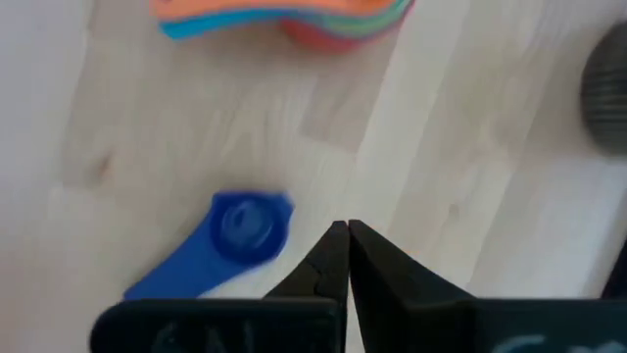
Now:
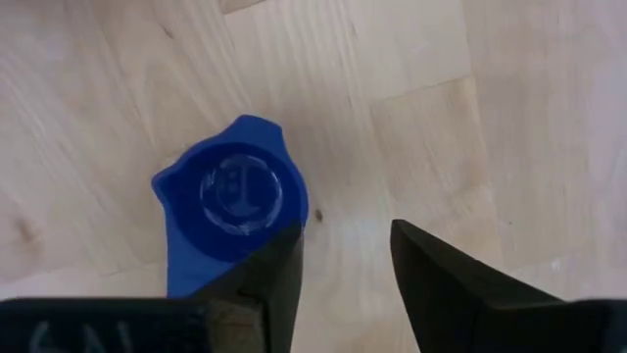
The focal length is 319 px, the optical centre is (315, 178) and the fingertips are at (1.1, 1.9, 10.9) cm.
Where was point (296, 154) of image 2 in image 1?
[293, 226]
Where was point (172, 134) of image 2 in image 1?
[232, 166]
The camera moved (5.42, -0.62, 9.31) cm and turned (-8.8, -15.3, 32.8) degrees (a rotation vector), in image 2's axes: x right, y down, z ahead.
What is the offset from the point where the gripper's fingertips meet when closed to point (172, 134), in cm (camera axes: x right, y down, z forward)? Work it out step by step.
Same point in image 1: (232, 166)
Lens distortion: small
With the camera's turn undone = (232, 166) rotated by (8.8, 15.3, -32.8) degrees = (307, 142)
Parallax in x = 307 - 172 = 135 px
Pixels from centre = 307 - 315 = -8 px
Depth = (focal length * move right - pixels from centre * move ahead) / parallax = (319 * 5.42 - (-8) * 9.31) / 135 = (1728.98 - (-74.48)) / 135 = 1803.46 / 135 = 13.4 cm
Right of the camera = (x - centre x) * depth / focal length = (172 - 315) * 13.4 / 319 = -6.0 cm
Down from the camera = (y - centre y) * depth / focal length = (134 - 178) * 13.4 / 319 = -1.8 cm
Offset = (right, down, depth) - fingertips = (-6.0, -1.8, 13.4) - (1.1, 1.9, 10.9) = (-7.1, -3.7, 2.5) cm
Between the fingers? no
